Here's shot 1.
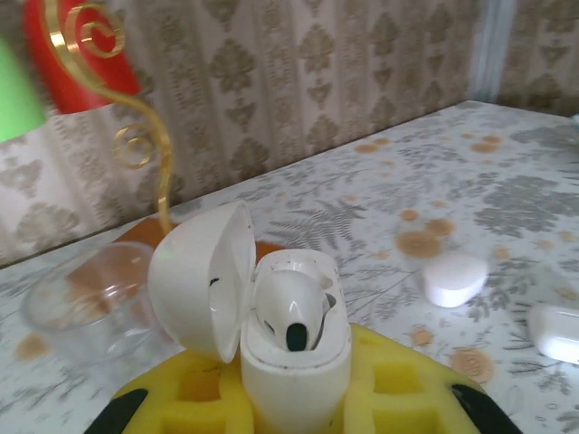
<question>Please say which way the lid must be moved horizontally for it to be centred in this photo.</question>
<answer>right</answer>
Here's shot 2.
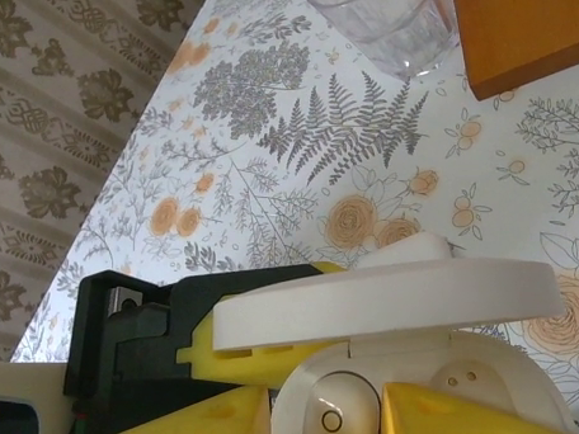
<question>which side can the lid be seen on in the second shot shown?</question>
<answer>right</answer>
